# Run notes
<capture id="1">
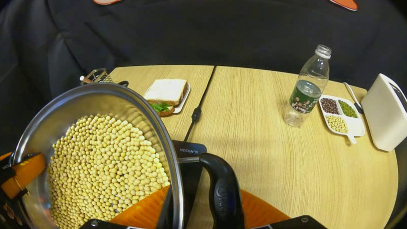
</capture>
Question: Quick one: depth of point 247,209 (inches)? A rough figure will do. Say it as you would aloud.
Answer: four inches

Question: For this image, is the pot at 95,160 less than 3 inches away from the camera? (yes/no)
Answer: no

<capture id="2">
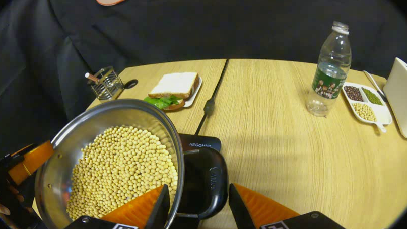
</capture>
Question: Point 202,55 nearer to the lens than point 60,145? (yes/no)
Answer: no

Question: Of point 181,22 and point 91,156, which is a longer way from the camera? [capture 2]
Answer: point 181,22

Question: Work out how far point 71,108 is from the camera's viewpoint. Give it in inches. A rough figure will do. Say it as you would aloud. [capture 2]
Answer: twenty-five inches

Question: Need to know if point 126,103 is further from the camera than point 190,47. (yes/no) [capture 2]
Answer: no

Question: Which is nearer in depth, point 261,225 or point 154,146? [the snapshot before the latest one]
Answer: point 261,225

